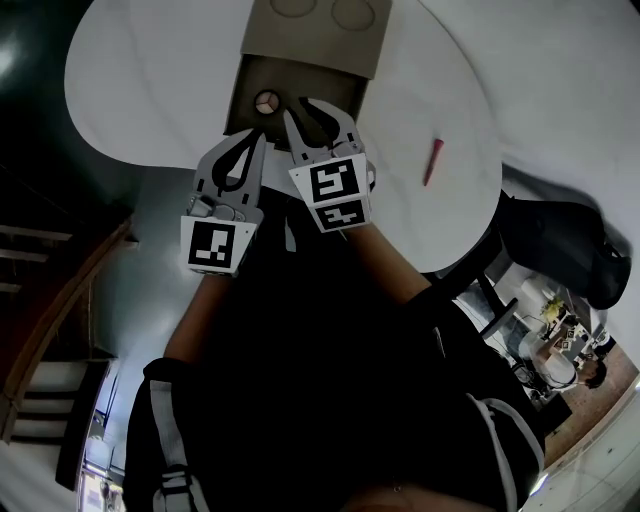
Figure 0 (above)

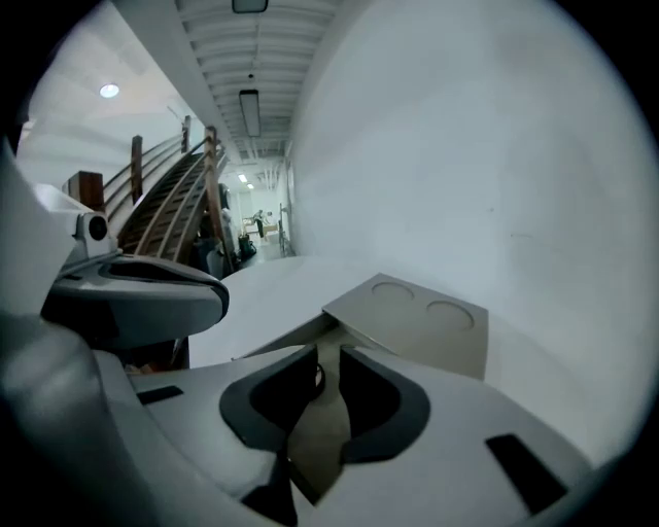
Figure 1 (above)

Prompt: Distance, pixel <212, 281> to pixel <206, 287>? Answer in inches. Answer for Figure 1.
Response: 0.3 inches

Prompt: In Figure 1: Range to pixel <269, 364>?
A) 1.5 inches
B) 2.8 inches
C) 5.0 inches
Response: B) 2.8 inches

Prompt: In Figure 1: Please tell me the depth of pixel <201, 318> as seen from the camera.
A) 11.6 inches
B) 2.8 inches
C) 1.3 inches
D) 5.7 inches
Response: B) 2.8 inches

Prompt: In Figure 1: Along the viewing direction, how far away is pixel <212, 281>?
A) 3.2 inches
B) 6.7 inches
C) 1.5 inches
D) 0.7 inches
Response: A) 3.2 inches

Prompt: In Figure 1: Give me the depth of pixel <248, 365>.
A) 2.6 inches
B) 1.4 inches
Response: A) 2.6 inches

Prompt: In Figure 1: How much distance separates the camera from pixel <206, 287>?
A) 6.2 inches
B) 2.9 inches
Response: B) 2.9 inches

